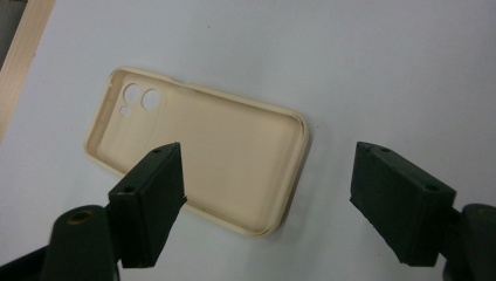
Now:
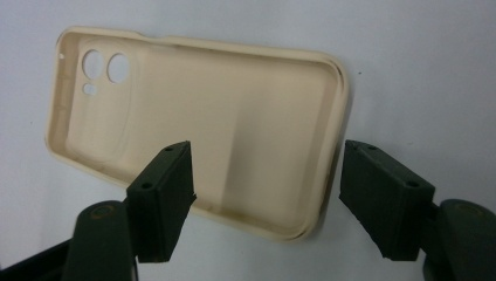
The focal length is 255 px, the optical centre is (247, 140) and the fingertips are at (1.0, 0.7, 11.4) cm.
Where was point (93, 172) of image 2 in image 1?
[118, 173]
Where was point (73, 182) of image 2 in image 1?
[97, 179]
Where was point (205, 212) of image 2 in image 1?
[200, 211]
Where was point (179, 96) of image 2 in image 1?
[191, 126]
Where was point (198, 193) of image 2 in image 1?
[188, 196]
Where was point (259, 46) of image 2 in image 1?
[252, 99]
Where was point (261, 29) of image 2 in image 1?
[256, 88]
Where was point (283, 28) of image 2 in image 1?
[270, 90]
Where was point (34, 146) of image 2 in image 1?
[71, 148]
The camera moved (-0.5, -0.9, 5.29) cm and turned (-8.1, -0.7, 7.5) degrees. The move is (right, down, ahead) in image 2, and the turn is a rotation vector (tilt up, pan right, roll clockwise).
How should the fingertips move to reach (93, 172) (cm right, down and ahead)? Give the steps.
Match in image 1: (118, 173)
Lens distortion: small
Without the rotation = (118, 173) rotated by (8.1, 0.7, -7.5) degrees = (126, 153)
Parallax in x = 126 - 93 = 33 px
Pixels from centre = 126 - 247 = -121 px
Depth = (focal length * move right - pixels from centre * move ahead) / parallax = (255 * (-0.5) - (-121) * 5.29) / 33 = (-127.5 - (-640.09)) / 33 = 512.59 / 33 = 15.5 cm
Right of the camera = (x - centre x) * depth / focal length = (93 - 247) * 15.5 / 255 = -9.4 cm
Down from the camera = (y - centre y) * depth / focal length = (172 - 140) * 15.5 / 255 = 1.9 cm
Offset = (right, down, depth) - fingertips = (-9.4, 1.9, 15.5) - (1.0, 0.7, 11.4) = (-10.4, 1.2, 4.1) cm
Between the fingers? no
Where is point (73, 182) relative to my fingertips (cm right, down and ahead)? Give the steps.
Match in image 1: (97, 179)
Lens distortion: small
Without the rotation = (97, 179) rotated by (8.1, 0.7, -7.5) degrees = (107, 161)
Parallax in x = 107 - 73 = 34 px
Pixels from centre = 107 - 247 = -140 px
Depth = (focal length * move right - pixels from centre * move ahead) / parallax = (255 * (-0.5) - (-140) * 5.29) / 34 = (-127.5 - (-740.6)) / 34 = 613.1 / 34 = 18.0 cm
Right of the camera ~ -12.5 cm
Down from the camera ~ 2.9 cm
Offset = (right, down, depth) - fingertips = (-12.5, 2.9, 18.0) - (1.0, 0.7, 11.4) = (-13.5, 2.2, 6.6) cm
Between the fingers? no
